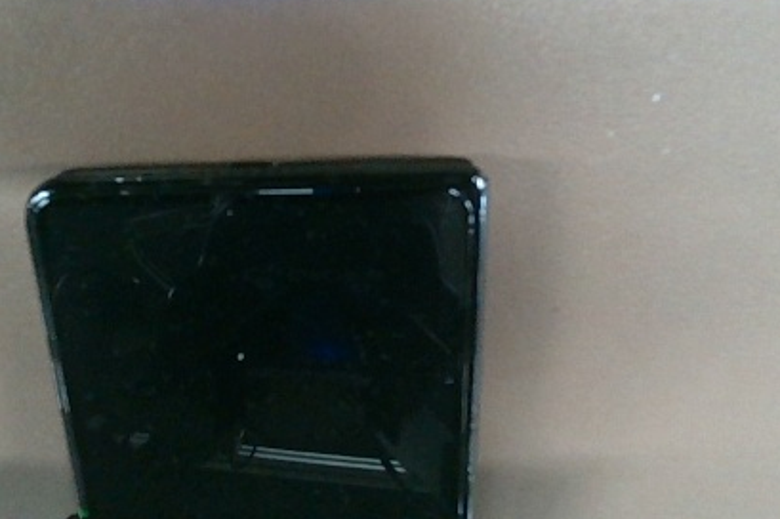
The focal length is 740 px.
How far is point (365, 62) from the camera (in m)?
0.115
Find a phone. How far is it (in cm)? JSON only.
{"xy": [262, 323], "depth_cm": 11.2}
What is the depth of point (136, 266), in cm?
11.1
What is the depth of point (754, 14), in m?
0.113
